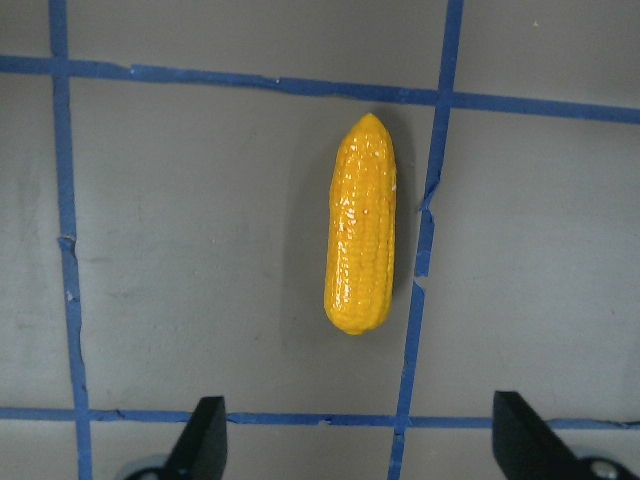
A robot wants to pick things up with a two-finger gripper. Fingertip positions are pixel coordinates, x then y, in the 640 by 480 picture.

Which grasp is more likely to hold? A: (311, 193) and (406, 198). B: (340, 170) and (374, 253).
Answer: A

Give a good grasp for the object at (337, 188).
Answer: [[312, 223], [402, 224]]

